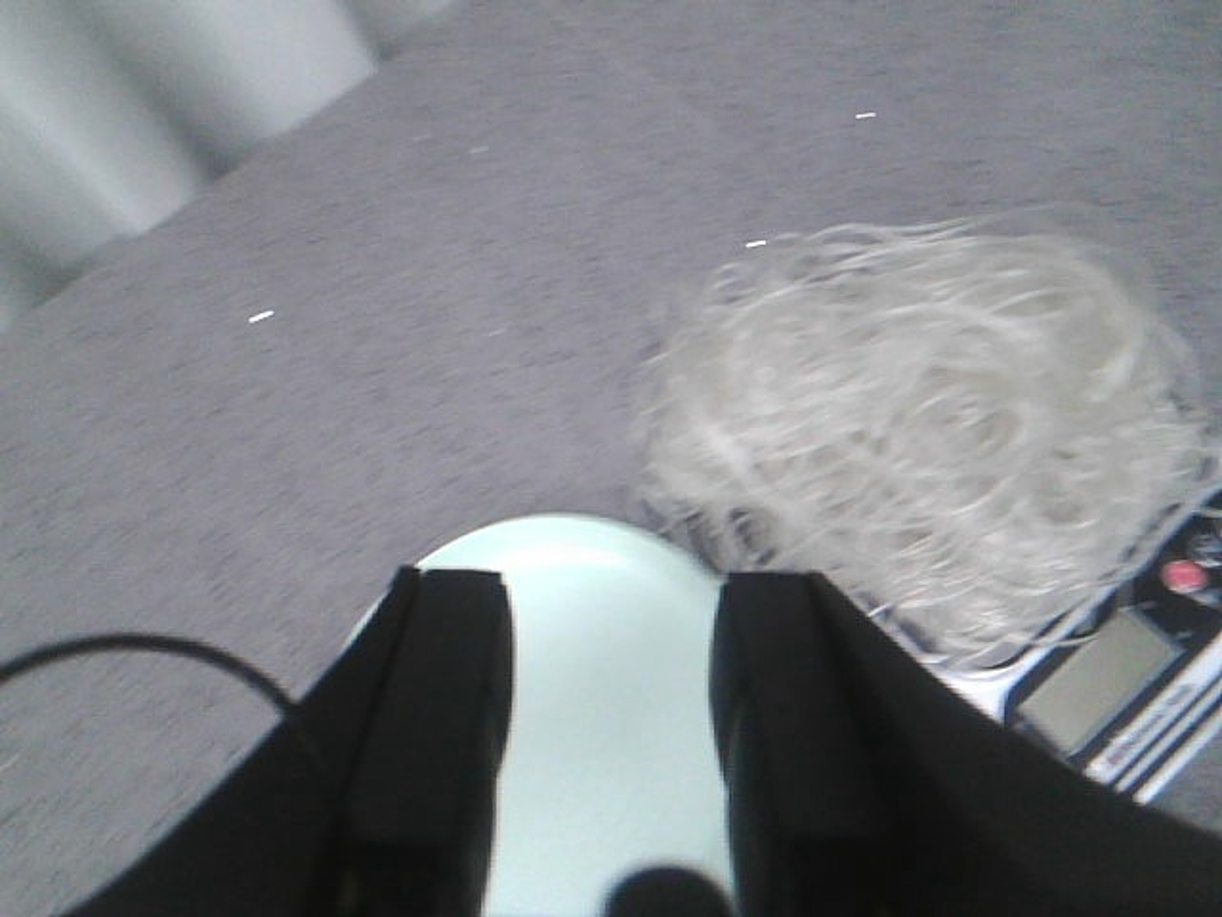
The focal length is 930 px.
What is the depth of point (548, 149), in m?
0.520
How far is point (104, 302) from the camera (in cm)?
53.3
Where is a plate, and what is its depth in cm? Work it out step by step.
Position in the image: (613, 793)
Opposite edges: (558, 517), (627, 873)
Size in the image = √((627 - 558)² + (873 - 517)²) = 363 px
Real size ≈ 13.7 cm
Distance from the camera = focal length × real size / size in the image = 930 × 13.7 / 363 = 35.1 cm
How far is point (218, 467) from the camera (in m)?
0.467
